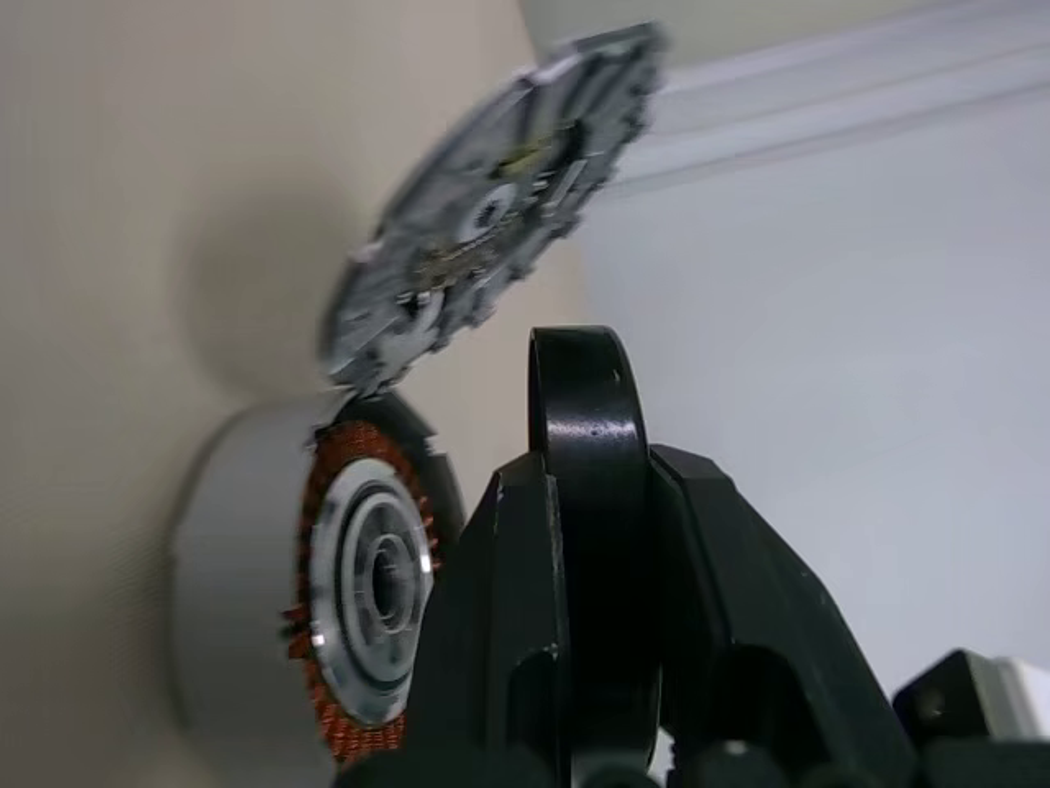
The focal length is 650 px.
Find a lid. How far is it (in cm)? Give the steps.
Pixel: (504, 187)
Endpoints: (327, 368), (658, 31)
Apparent size = √((658 - 327)² + (368 - 31)²) = 472 px
Actual size ≈ 8.6 cm
Depth = focal length × actual size / apparent size = 650 × 8.6 / 472 = 11.8 cm
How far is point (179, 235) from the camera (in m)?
0.13
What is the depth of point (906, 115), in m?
0.94
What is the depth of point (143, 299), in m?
0.12
